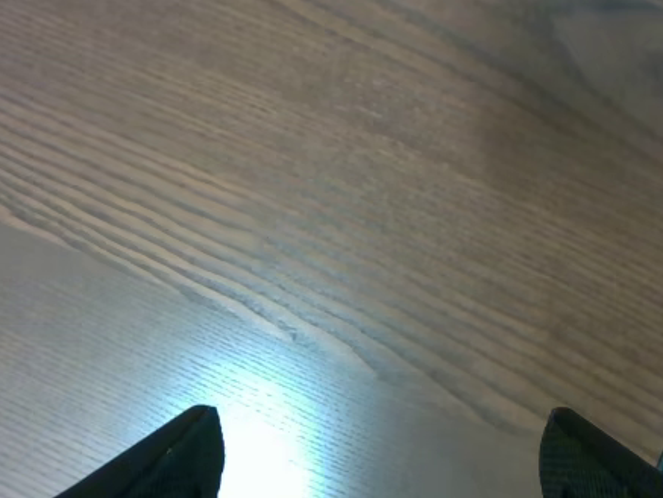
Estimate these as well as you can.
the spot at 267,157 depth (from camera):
32.4 centimeters
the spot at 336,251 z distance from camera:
31.9 centimeters
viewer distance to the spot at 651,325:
29.4 centimeters
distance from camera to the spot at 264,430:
32.3 centimeters
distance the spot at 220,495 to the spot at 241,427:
4.8 centimeters
